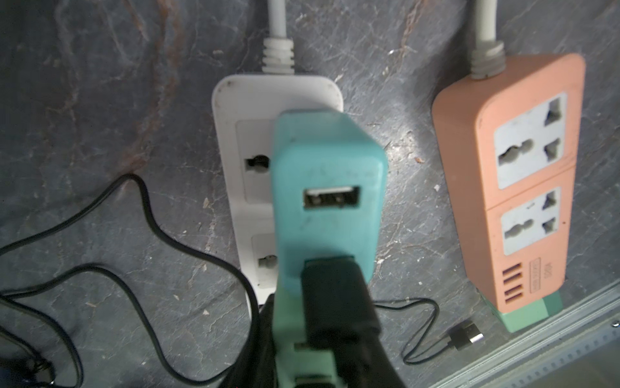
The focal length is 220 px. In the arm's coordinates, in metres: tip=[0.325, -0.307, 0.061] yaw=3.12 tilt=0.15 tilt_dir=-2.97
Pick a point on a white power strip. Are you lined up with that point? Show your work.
White power strip: pixel (250, 97)
Where the gripper would land: (301, 234)
Offset right in the picture ≈ -0.021 m
Offset up in the picture ≈ 0.081 m
Picture right, in the arm's axes = (cos(yaw), sin(yaw)) = (cos(3.12), sin(3.12)) = (-1.000, 0.022)
Picture up, in the arm's axes = (-sin(yaw), cos(yaw)) = (-0.022, -1.000)
Move = offset right × picture right + offset up × picture up = -0.021 × (-1.000, 0.022) + 0.081 × (-0.022, -1.000) = (0.019, -0.081) m
Goal = tip + move = (0.325, -0.307) + (0.019, -0.081) = (0.344, -0.388) m
Length of the move = √(0.019² + (-0.081)²) = 0.083 m
Lined up (within 0.02 m)? 0.083 ≥ 0.02, so no
